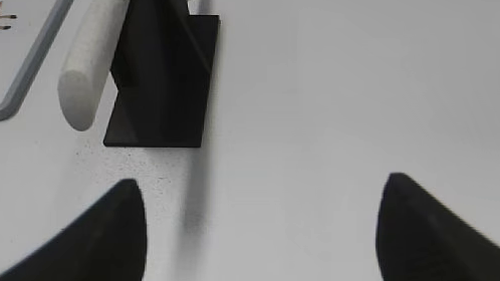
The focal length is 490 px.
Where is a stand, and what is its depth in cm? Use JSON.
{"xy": [162, 60], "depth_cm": 38.3}
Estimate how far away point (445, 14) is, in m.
0.488
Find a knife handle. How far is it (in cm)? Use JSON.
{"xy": [94, 40], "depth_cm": 26.8}
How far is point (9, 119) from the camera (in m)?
0.420
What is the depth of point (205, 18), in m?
0.486
